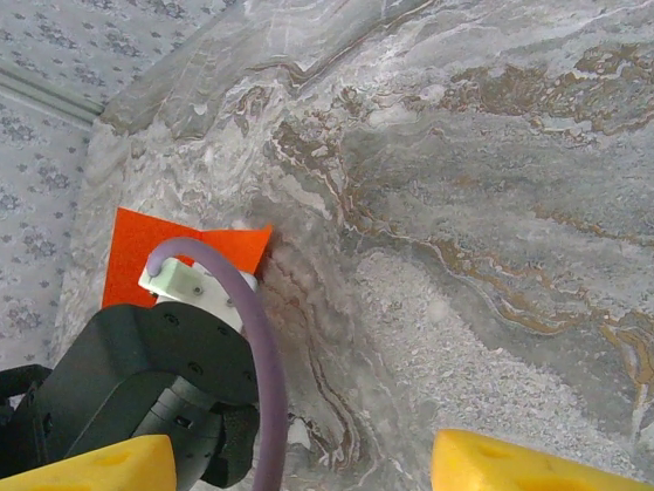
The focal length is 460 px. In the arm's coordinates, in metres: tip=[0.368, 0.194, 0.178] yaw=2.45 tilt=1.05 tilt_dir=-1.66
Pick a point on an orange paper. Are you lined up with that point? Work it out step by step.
Orange paper: pixel (241, 245)
Where the gripper would land, going straight down: (556, 447)
Offset right in the image ≈ -0.202 m
Offset up in the image ≈ 0.160 m
Image right, in the arm's axes = (cos(yaw), sin(yaw)) = (cos(2.45), sin(2.45)) = (-0.770, 0.638)
Image up, in the arm's axes = (-sin(yaw), cos(yaw)) = (-0.638, -0.770)
Move = offset right * image right + offset up * image up = -0.202 * (-0.770, 0.638) + 0.160 * (-0.638, -0.770) = (0.053, -0.252) m
Target = tip + move = (0.368, 0.194) + (0.053, -0.252) = (0.421, -0.058) m
Distance to move = sqrt(0.053^2 + (-0.252)^2) = 0.258 m
Lined up (within 0.02 m)? 0.258 >= 0.02, so no
